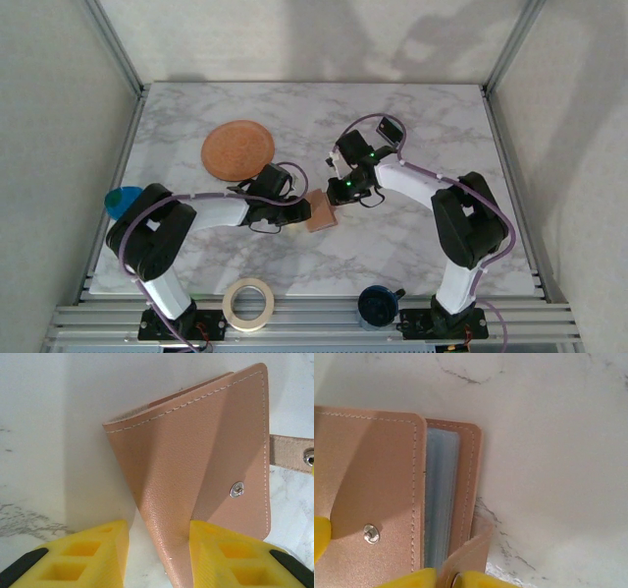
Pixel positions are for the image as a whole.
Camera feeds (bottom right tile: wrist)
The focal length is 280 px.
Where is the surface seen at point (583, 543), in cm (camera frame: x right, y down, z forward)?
(4.6, 3.0, 12.0)

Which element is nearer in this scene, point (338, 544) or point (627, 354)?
point (627, 354)

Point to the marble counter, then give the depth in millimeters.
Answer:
(564, 407), 114 millimeters

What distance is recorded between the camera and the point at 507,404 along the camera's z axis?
0.119 m

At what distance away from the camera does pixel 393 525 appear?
0.366ft

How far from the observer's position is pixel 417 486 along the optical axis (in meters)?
0.104

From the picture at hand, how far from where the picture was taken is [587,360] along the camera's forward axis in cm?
10.9

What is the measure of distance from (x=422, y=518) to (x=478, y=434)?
0.140 feet

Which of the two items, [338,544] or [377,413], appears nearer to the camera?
[377,413]

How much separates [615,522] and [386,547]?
0.092 m

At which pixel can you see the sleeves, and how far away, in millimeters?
(437,494), 122 millimeters

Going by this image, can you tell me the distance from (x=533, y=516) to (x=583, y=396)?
0.171 feet

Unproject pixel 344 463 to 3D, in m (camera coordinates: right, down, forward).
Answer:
(-0.054, -0.003, 0.117)

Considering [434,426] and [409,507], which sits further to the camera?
[434,426]

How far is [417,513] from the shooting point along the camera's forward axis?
10.6 centimetres

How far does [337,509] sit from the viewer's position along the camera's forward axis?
12.4 cm

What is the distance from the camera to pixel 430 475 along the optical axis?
11.9cm

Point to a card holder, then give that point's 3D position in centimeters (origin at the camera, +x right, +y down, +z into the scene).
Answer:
[369, 508], at (-4.2, 1.6, 11.5)

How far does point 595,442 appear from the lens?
0.113 metres

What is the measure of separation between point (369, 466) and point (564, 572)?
9.4 cm
